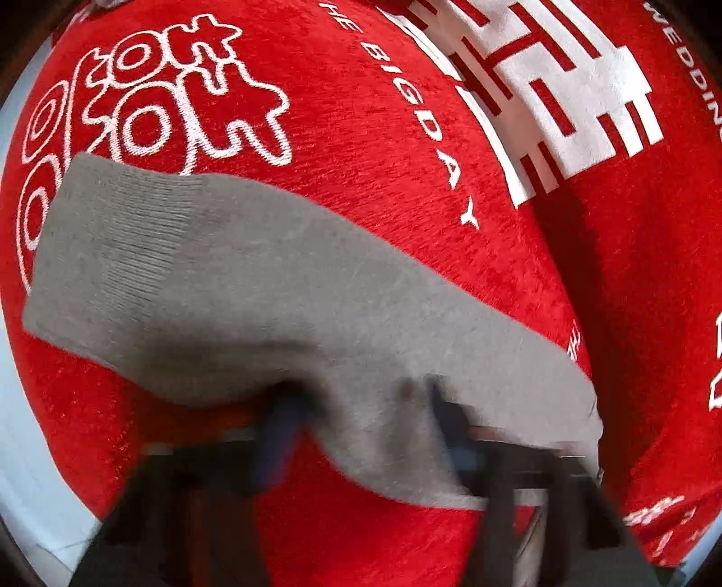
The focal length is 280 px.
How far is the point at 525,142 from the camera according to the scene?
9.80 inches

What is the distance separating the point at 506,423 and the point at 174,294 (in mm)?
187

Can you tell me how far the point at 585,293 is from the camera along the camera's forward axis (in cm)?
26.8

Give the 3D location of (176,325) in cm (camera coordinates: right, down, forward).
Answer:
(-5.7, 0.6, 7.1)

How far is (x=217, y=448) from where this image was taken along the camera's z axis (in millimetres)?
61

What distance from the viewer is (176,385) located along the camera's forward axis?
2.77 inches

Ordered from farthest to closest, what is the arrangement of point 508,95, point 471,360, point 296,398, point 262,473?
point 508,95
point 471,360
point 296,398
point 262,473

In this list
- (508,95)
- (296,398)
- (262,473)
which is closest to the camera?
(262,473)

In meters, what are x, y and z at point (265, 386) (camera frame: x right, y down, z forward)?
(-0.032, 0.027, 0.086)

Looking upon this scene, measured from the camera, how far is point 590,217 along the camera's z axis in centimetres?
22.4

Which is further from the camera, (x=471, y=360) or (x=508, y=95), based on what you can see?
(x=508, y=95)

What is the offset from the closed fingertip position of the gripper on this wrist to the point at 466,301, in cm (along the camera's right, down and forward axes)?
(5.6, -3.6, 1.3)

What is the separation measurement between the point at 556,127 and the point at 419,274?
0.897 feet

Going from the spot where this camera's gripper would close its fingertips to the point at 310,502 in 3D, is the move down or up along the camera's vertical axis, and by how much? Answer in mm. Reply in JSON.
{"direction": "down", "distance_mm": 43}

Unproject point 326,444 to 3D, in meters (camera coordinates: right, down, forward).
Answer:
(-0.014, 0.053, 0.096)

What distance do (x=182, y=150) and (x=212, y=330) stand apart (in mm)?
69

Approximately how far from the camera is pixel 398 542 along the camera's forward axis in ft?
0.330

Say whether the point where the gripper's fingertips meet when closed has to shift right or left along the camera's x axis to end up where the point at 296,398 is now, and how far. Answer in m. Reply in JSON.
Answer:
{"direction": "left", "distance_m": 0.023}

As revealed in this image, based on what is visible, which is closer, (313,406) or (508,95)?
(313,406)

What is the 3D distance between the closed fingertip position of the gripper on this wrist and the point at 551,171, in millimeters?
309

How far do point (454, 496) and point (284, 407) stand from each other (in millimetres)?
101

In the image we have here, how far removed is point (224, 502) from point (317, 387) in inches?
2.16

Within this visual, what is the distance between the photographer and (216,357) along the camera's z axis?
7.8 centimetres

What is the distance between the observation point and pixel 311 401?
0.311 ft

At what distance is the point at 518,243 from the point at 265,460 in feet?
0.778

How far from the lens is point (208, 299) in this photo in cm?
7.8
